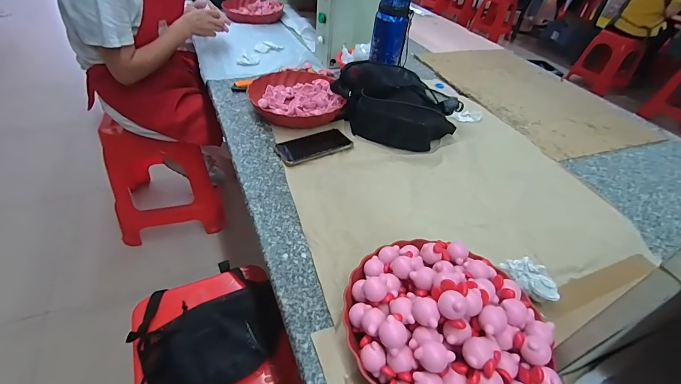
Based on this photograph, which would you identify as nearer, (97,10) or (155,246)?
(97,10)

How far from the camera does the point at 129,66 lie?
3.110ft

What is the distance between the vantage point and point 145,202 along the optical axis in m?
1.795

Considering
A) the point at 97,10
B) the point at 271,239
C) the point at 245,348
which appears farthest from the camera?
the point at 97,10

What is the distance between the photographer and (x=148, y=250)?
1396mm

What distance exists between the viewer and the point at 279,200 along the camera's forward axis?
601 millimetres

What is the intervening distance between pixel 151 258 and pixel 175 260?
3.85 inches

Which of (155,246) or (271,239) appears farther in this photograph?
(155,246)

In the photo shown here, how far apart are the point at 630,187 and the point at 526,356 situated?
640 mm

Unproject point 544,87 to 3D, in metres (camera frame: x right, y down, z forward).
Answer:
(0.663, -0.339, 1.079)

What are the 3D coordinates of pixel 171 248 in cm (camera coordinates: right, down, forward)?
(-72.4, 24.0, 141.9)

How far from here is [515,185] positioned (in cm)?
66.0

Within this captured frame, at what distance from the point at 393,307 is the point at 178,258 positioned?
126.7 centimetres

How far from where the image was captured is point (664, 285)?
0.272 meters

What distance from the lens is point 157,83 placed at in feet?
3.605

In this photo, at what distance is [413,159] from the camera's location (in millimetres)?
736

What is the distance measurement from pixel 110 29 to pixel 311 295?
35.40 inches

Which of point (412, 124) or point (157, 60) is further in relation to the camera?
point (157, 60)

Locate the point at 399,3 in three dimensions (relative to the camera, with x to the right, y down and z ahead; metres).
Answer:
(0.138, -0.438, 0.769)

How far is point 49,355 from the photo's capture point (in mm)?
1183

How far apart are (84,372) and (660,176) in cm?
189.8

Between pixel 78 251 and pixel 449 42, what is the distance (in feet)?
5.989

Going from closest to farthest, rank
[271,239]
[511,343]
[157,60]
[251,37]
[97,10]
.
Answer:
[511,343], [271,239], [97,10], [157,60], [251,37]
